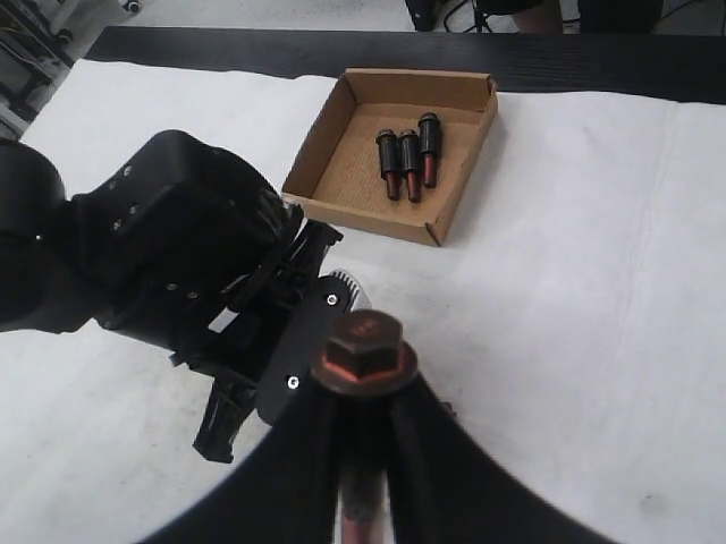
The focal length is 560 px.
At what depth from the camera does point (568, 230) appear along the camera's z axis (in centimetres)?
43.4

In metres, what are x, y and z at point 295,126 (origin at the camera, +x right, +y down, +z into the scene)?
(-0.075, -0.131, 0.604)

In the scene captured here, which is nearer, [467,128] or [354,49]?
[467,128]

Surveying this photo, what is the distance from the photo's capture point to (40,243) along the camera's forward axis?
0.22 metres

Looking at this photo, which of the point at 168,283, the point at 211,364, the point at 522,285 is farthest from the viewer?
the point at 522,285

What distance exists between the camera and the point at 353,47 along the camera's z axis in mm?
632

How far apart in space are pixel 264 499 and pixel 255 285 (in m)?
0.21

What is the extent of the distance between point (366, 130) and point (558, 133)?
184 millimetres

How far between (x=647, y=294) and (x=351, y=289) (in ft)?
0.75

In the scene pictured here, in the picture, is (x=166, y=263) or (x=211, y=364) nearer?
(x=166, y=263)

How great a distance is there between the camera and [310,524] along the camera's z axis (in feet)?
0.21

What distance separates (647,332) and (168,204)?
0.32 metres

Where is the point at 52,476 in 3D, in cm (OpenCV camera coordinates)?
(-28.2, 20.8, 50.7)

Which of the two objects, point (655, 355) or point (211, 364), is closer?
point (211, 364)

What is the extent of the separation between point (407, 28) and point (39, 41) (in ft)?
4.86

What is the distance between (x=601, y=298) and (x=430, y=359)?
0.13 m

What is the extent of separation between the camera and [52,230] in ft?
0.77

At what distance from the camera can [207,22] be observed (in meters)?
2.13

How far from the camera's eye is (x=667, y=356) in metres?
0.37

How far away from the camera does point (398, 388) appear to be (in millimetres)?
102

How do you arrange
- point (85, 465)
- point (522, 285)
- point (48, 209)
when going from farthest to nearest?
1. point (85, 465)
2. point (522, 285)
3. point (48, 209)

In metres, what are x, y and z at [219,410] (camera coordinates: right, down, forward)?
(-0.089, 0.101, 0.344)

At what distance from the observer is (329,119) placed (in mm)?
552
